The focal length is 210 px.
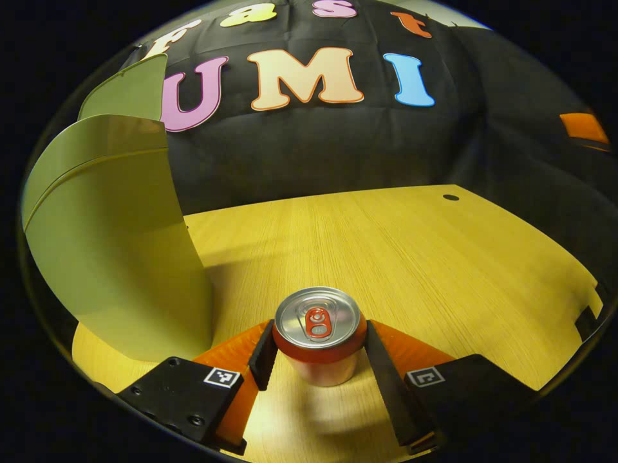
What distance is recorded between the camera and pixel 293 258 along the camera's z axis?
35.6 cm

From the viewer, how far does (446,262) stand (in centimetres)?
28.5

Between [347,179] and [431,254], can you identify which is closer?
[431,254]

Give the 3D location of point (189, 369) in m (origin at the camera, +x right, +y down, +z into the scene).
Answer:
(-0.056, 0.070, 0.060)

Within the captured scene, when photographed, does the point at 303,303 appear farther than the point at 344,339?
Yes

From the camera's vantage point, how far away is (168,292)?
153 mm

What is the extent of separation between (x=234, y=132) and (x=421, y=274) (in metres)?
0.64

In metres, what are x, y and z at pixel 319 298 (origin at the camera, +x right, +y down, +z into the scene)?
(0.007, 0.050, 0.129)

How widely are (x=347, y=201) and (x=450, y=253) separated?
0.33 metres

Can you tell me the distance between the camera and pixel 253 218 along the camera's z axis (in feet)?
1.77

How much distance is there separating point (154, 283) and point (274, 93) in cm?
61.8

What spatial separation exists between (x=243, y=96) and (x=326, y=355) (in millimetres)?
695

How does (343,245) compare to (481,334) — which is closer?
(481,334)

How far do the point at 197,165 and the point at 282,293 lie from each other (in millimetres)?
576

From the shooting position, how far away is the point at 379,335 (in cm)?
10.7

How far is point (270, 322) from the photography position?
134 mm

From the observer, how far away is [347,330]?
10.6cm

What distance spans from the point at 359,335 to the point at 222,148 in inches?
26.04

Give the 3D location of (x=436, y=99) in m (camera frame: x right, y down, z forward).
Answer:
(0.421, -0.521, 0.460)

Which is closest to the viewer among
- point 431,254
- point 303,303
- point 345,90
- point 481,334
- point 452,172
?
point 303,303

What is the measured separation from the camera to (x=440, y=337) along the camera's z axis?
0.17 meters

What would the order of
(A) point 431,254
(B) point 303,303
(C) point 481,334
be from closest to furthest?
(B) point 303,303
(C) point 481,334
(A) point 431,254

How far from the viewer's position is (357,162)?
61.0 cm
